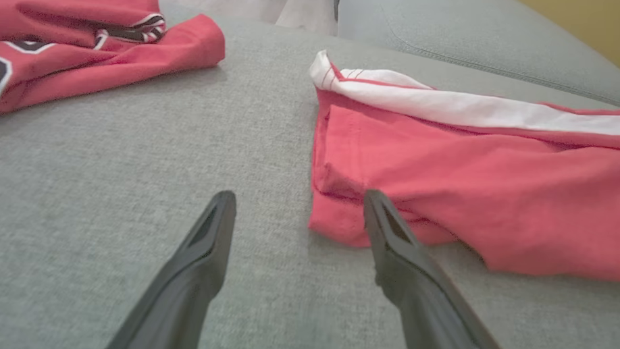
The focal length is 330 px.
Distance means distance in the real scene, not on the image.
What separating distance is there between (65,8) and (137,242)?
0.155m

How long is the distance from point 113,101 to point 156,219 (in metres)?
0.093

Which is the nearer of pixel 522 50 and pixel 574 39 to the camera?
pixel 522 50

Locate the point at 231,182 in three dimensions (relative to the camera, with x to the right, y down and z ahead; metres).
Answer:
(-0.038, 0.004, 0.160)

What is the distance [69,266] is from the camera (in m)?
0.118

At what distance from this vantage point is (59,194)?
0.137 meters

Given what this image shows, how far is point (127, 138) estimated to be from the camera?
16.7 centimetres

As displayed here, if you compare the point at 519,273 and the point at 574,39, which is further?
the point at 574,39

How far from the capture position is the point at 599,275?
0.492ft

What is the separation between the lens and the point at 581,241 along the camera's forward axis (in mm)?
149

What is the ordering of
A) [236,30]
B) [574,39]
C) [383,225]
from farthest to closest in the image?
[574,39]
[236,30]
[383,225]

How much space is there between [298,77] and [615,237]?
0.207m

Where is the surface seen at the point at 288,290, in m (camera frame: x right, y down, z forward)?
(-0.008, 0.045, 0.128)

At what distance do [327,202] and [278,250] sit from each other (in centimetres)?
3.0

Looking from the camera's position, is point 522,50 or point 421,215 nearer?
point 421,215

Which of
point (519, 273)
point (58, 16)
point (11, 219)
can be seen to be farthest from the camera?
point (58, 16)

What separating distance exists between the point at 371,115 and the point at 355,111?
14mm

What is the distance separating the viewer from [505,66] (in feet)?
1.816

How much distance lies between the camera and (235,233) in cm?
14.1

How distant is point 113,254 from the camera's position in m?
0.124

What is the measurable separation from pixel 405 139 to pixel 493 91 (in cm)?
18.9

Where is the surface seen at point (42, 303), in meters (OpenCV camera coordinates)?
(-0.093, 0.045, 0.108)

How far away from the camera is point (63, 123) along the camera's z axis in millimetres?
167
